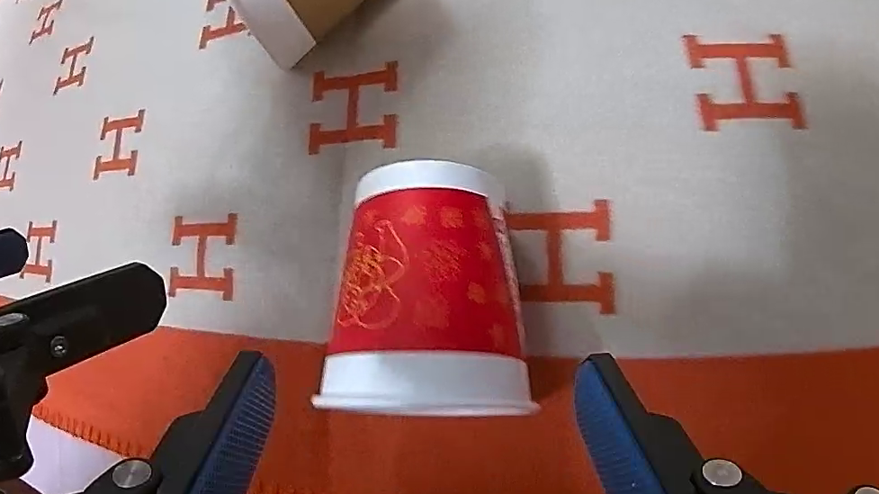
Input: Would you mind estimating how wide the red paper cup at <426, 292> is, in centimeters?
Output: The breadth of the red paper cup at <426, 292> is about 6 cm.
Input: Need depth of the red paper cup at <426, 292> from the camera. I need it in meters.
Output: The distance between the lens and the red paper cup at <426, 292> is 0.15 m.
